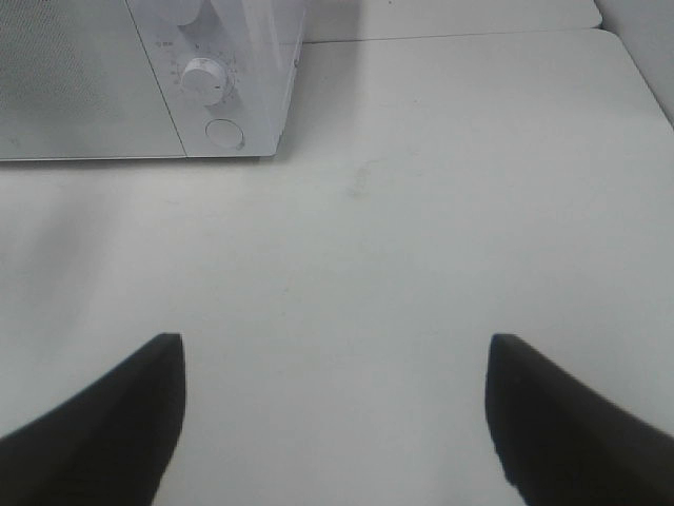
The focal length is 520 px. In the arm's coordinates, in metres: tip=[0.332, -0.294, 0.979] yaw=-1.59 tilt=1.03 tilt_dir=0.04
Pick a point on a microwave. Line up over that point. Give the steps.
Microwave: at (126, 96)
Where the gripper would land: below the image
Error right in the image: about -0.203 m
Error up in the image: about 0.353 m
Image right, in the arm's axes = (cos(yaw), sin(yaw)) = (cos(-1.59), sin(-1.59)) = (-0.019, -1.000)
Image up, in the arm's axes = (-sin(yaw), cos(yaw)) = (1.000, -0.019)
Move = error right * image right + error up * image up = -0.203 * (-0.019, -1.000) + 0.353 * (1.000, -0.019) = (0.357, 0.196) m
New position = tip + move = (0.332, -0.294) + (0.357, 0.196) = (0.689, -0.098) m
Distance to move = sqrt(0.357^2 + 0.196^2) = 0.407 m
Lined up before moving (within 0.02 m)? 0.407 >= 0.02, so no
